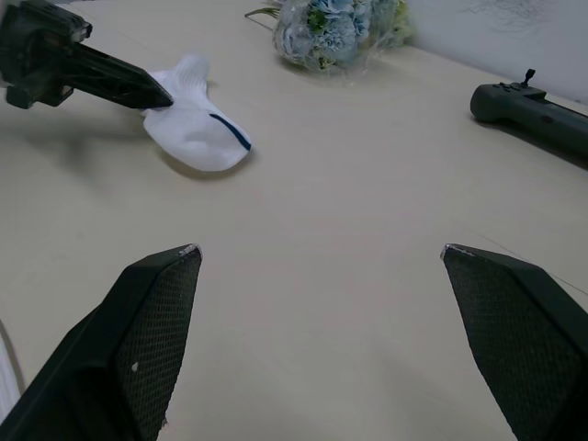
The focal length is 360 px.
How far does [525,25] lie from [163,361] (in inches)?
26.21

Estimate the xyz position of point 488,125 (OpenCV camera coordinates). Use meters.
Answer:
(0.235, -0.113, 0.427)

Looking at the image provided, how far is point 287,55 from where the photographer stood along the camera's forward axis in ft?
1.471

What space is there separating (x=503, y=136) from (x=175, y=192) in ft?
1.215

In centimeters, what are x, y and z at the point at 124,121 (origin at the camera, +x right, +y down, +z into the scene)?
(-14.7, -8.5, 31.2)

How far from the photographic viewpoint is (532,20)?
1.697 ft

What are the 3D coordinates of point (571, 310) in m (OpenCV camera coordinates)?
(0.050, 0.016, 0.063)

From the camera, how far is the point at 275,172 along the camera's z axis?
0.284 m

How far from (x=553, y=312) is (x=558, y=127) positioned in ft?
1.246

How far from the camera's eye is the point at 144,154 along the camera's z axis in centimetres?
28.0

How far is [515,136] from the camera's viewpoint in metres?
0.415

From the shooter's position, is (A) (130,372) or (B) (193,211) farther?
(B) (193,211)

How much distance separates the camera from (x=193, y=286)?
0.323ft

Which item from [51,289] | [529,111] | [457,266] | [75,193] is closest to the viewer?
[457,266]

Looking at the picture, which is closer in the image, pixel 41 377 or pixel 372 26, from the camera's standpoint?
pixel 41 377

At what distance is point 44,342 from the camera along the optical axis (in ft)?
0.535

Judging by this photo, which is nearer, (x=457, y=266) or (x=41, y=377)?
(x=41, y=377)

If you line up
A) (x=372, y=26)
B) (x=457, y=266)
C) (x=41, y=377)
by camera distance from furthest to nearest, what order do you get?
(x=372, y=26)
(x=457, y=266)
(x=41, y=377)

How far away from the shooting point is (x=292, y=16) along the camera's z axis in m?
0.423

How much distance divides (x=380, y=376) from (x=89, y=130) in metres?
0.289

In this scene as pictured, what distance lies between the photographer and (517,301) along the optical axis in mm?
70

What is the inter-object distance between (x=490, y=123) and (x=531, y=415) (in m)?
0.431

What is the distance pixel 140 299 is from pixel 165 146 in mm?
218
